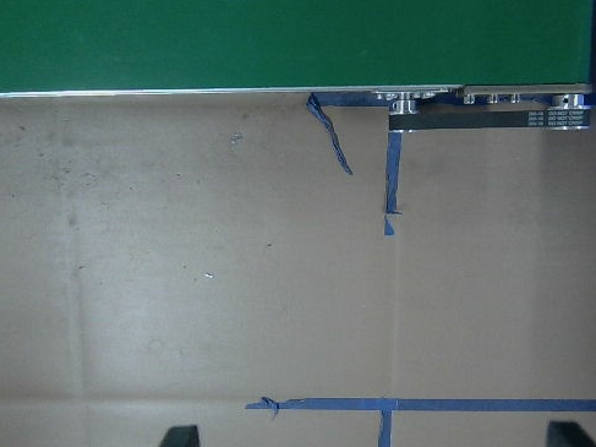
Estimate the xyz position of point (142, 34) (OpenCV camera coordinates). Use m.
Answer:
(-0.094, -0.115, 0.354)

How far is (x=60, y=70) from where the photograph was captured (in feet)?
1.18

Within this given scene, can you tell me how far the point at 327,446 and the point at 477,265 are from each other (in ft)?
0.63

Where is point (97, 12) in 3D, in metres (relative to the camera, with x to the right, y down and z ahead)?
(-0.122, -0.128, 0.354)

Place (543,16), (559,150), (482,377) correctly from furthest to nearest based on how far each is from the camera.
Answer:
(482,377) > (559,150) > (543,16)

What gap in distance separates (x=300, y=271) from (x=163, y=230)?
11.0cm

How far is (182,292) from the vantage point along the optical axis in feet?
1.48

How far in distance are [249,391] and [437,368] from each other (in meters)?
0.15

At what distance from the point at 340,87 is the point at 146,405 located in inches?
11.81

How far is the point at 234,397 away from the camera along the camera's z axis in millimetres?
463

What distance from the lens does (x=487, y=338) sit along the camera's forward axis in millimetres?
443

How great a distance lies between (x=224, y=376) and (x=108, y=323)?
101mm

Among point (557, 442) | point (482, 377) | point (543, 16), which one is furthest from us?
point (482, 377)

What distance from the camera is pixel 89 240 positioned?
44.9cm

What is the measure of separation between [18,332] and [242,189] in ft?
0.70

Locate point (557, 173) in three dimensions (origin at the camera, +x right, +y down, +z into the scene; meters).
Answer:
(0.195, -0.038, 0.419)

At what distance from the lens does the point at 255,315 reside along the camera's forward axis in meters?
0.45

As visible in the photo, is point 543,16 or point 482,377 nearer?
point 543,16

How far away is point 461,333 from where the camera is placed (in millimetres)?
443

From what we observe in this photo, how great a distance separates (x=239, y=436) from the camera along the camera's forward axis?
18.43 inches

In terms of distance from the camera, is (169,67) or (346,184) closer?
(169,67)

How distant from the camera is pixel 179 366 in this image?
462 mm

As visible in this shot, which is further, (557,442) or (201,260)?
(201,260)
